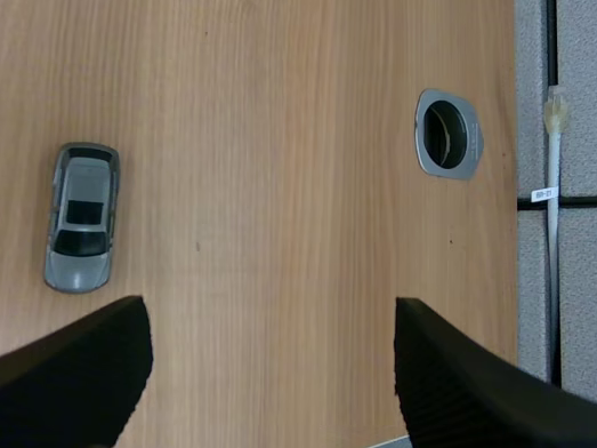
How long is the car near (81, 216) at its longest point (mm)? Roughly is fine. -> 68 millimetres.
